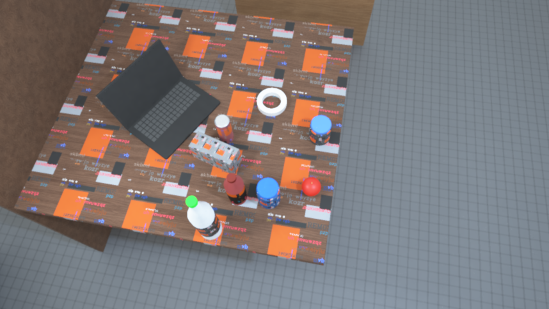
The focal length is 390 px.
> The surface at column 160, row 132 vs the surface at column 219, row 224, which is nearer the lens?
the surface at column 219, row 224
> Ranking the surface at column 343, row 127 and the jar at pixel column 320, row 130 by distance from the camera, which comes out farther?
the surface at column 343, row 127
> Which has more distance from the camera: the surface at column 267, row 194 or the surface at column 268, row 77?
the surface at column 268, row 77
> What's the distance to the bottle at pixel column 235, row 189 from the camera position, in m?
approx. 1.25 m
